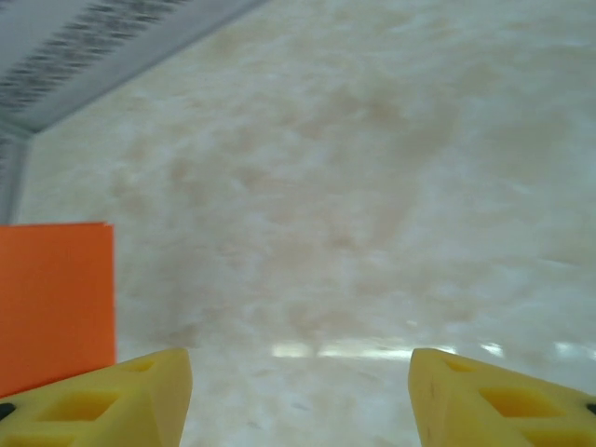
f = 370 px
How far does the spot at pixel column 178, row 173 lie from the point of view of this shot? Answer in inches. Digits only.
18.9

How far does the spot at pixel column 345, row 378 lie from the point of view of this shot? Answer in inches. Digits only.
12.1

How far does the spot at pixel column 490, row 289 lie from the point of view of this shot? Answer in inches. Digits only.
10.6

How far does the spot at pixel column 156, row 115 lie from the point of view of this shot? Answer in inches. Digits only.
21.3

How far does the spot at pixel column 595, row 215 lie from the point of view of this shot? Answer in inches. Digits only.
9.8

